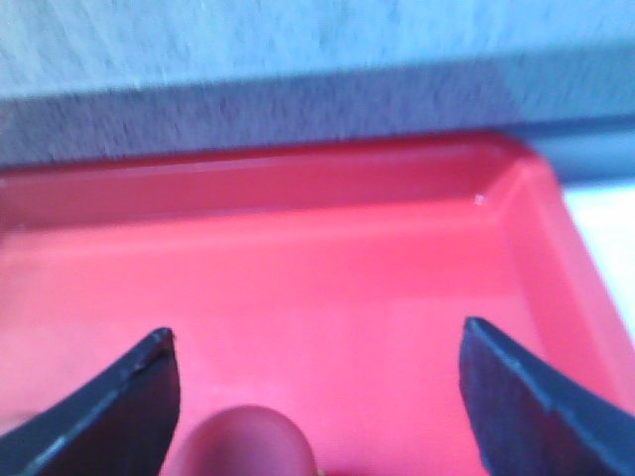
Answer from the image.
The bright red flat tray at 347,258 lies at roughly 254 millimetres from the camera.
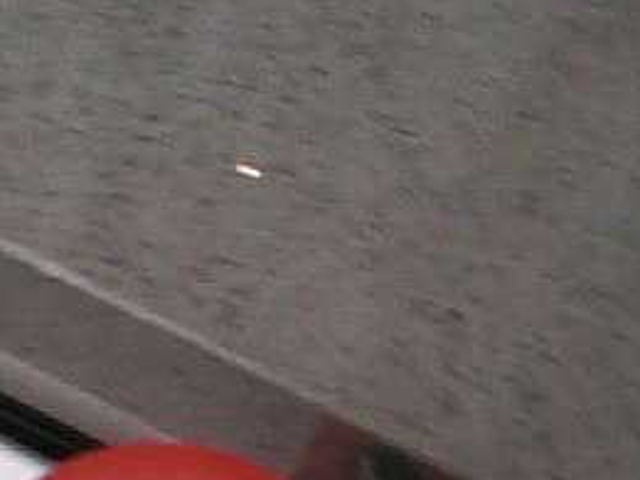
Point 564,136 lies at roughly 384 millimetres from the camera.
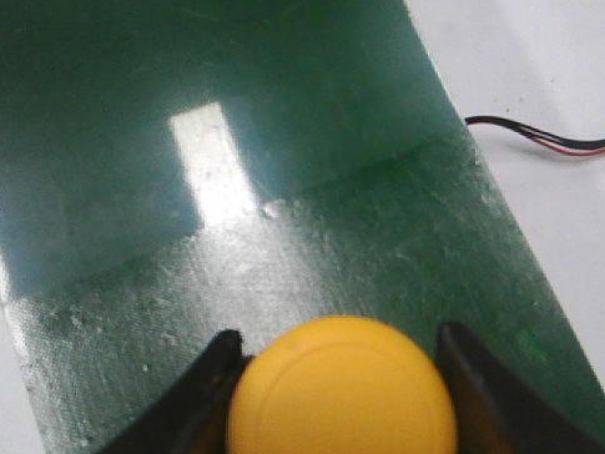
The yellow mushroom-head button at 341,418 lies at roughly 96 millimetres from the camera.
